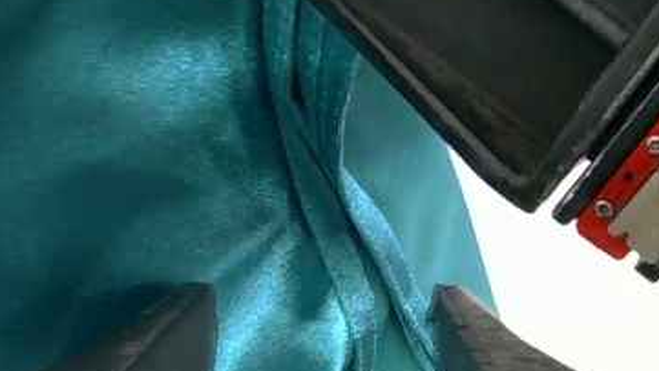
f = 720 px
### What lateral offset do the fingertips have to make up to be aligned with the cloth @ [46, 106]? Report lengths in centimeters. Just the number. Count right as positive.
-4.5

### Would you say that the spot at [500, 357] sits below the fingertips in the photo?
yes

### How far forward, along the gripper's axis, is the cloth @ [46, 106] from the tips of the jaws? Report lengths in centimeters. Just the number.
0.8

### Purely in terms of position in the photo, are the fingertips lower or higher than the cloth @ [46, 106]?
lower

